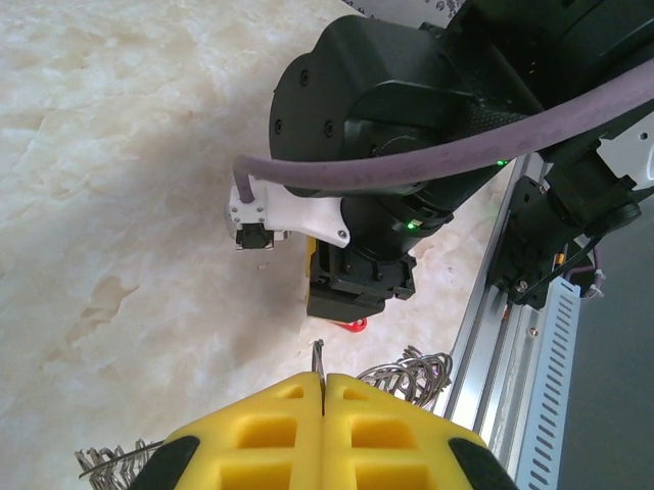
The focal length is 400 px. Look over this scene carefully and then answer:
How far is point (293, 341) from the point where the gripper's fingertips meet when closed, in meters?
0.256

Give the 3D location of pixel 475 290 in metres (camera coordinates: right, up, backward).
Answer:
(0.169, -0.046, -0.435)

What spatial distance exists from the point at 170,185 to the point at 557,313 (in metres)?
0.440

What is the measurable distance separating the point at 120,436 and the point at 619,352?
510 millimetres

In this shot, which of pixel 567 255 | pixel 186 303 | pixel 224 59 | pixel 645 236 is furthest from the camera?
pixel 645 236

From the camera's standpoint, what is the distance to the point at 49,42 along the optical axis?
422 mm

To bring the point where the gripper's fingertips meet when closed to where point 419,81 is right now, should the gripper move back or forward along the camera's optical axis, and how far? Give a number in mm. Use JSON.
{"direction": "forward", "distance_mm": 43}

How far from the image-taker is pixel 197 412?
29.5 cm

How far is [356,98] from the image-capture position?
0.440ft

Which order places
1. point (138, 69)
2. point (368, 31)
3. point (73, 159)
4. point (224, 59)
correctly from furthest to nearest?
point (224, 59) → point (138, 69) → point (73, 159) → point (368, 31)

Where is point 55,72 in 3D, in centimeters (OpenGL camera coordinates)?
(-27.0, 17.9, -40.5)

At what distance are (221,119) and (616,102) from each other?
40.9 cm

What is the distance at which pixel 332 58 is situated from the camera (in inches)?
5.65

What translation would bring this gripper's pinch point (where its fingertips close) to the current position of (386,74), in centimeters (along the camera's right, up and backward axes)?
(2.1, 9.1, -3.7)

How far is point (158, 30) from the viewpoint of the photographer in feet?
1.586

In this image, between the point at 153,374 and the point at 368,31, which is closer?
the point at 368,31

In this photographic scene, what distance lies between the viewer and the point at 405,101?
140 mm

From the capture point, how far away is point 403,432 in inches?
2.77

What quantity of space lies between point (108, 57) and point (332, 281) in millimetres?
384

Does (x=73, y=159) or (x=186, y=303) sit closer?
(x=186, y=303)

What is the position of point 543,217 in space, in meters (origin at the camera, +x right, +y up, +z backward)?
(0.249, 0.034, -0.447)

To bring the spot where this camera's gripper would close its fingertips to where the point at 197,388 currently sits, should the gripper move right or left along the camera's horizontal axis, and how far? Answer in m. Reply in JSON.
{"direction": "left", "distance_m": 0.093}

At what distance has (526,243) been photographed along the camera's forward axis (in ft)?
1.543

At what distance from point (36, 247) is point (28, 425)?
134mm

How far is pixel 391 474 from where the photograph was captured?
6.0 cm

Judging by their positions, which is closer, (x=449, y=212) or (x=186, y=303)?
(x=449, y=212)

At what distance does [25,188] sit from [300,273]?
24.8cm
